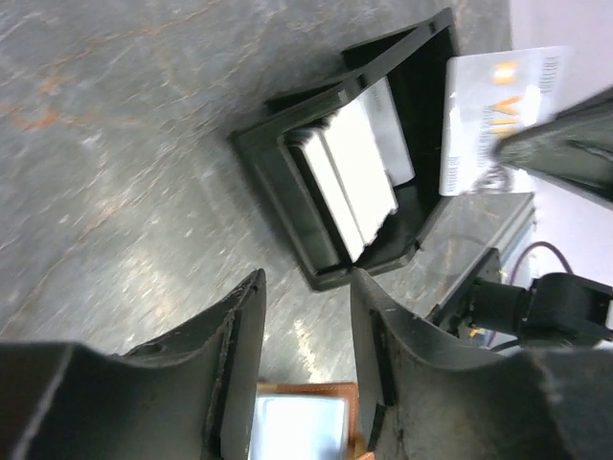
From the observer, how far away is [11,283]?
0.16 meters

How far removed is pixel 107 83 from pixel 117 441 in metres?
0.19

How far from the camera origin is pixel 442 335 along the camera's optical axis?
8.6 centimetres

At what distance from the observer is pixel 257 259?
25.7 centimetres

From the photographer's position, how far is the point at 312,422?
0.835ft

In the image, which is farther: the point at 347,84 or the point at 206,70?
the point at 206,70

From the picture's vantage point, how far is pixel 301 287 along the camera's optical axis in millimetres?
289

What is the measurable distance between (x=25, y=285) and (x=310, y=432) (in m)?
0.19

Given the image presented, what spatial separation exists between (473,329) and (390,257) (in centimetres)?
31.8

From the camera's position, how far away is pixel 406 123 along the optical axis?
11.68 inches

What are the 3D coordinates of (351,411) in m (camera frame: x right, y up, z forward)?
(0.028, -0.127, 0.262)

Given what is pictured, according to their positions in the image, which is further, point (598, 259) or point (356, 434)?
point (598, 259)

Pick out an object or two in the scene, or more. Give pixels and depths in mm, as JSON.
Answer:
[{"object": "brown card holder", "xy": [302, 422], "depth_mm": 255}]

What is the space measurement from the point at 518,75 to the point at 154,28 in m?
0.19

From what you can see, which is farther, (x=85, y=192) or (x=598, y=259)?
(x=598, y=259)

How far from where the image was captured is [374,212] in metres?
0.25

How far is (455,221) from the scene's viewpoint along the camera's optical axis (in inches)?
18.52

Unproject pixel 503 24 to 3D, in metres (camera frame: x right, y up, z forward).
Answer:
(0.277, 0.300, 0.539)
